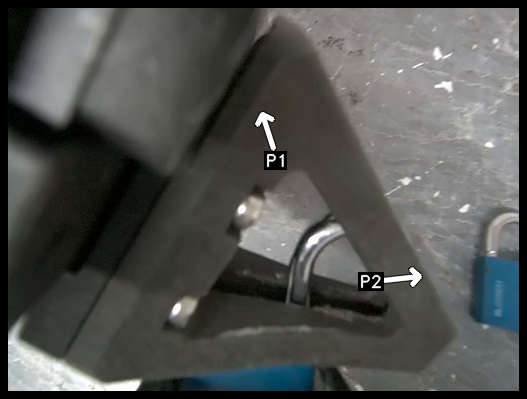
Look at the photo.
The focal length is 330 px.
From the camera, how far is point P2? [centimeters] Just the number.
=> 7.3
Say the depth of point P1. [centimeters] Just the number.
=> 4.5
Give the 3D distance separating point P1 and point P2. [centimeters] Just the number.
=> 5.0
